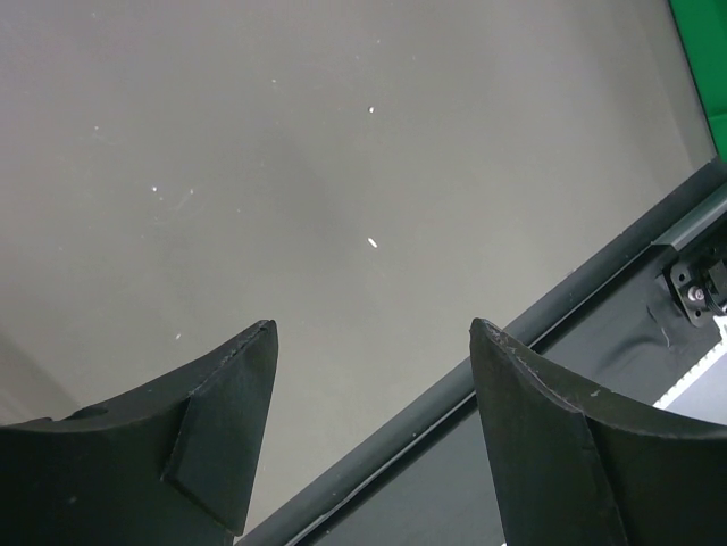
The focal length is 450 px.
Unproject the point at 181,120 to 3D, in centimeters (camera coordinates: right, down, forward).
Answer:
(-11.4, -9.3, 26.7)

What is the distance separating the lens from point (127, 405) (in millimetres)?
77

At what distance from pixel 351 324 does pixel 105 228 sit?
0.167 m

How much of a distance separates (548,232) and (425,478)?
0.711 ft

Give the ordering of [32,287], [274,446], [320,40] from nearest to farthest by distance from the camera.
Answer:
[32,287] → [320,40] → [274,446]

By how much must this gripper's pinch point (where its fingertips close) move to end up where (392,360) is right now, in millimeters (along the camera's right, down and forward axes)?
(16, 44, 179)

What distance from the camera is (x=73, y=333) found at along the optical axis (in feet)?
0.867

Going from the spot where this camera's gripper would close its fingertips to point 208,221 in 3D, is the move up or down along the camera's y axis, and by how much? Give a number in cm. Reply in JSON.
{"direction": "up", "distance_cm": 5.2}

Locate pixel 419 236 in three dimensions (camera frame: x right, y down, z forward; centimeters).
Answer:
(3.6, -2.7, 32.1)

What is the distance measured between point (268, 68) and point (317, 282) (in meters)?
0.140

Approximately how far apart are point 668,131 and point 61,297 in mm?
474

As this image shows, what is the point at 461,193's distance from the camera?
32.7cm

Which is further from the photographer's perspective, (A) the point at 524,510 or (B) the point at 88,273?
(B) the point at 88,273

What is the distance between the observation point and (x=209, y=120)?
272 mm

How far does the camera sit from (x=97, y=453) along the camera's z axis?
54 mm

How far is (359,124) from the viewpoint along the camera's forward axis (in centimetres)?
29.9

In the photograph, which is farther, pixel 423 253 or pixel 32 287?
pixel 423 253

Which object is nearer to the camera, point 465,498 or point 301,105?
point 301,105

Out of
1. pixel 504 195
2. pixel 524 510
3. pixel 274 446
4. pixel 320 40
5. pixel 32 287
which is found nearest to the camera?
pixel 524 510

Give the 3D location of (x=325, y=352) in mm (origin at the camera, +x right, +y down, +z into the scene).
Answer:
(-31, 55, 312)

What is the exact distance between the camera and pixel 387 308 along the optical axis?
1.054ft

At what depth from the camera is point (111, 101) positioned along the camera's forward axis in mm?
255

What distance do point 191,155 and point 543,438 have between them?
25.7 cm

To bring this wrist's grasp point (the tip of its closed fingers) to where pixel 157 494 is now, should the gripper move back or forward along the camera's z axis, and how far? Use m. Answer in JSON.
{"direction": "back", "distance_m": 0.080}

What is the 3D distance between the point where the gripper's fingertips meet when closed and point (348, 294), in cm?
16.3

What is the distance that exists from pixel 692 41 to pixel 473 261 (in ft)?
0.858

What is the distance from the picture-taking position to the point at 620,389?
0.390 meters
